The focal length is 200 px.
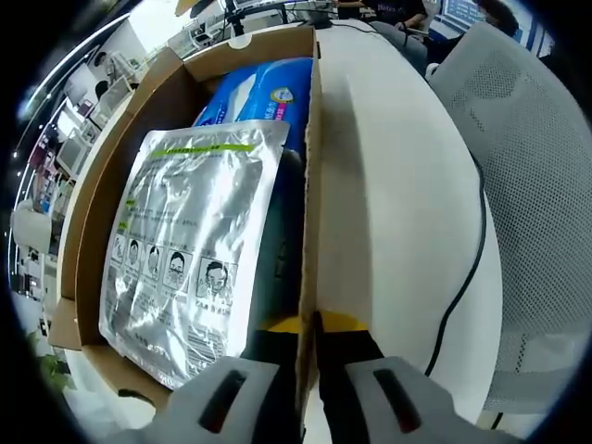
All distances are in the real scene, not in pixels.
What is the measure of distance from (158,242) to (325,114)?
0.590ft

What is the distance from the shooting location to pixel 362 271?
0.393 ft

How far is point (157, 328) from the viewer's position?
72 millimetres

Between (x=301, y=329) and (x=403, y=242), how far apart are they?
0.090 metres

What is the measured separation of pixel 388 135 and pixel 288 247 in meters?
0.139

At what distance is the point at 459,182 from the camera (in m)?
0.124

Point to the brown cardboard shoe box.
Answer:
[313,167]

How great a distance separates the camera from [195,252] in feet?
0.273

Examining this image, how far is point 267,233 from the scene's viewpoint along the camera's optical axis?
8.7cm

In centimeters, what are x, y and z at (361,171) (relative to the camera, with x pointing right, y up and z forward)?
(5.2, 4.1, 14.5)

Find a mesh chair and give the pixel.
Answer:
(547, 185)

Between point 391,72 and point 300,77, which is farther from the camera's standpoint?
point 391,72

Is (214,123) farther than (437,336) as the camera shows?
Yes

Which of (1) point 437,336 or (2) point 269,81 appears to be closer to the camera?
(1) point 437,336

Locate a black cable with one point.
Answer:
(473, 269)

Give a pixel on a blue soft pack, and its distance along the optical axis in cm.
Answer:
(255, 92), 13.2 cm

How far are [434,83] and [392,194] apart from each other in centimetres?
20.8

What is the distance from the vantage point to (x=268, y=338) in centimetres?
7.5

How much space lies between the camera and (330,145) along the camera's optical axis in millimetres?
159

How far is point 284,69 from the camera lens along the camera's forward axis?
0.453 ft

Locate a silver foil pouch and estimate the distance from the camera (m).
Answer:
(189, 251), 0.083 m

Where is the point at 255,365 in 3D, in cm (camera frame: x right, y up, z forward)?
(-1.6, -5.4, 5.8)
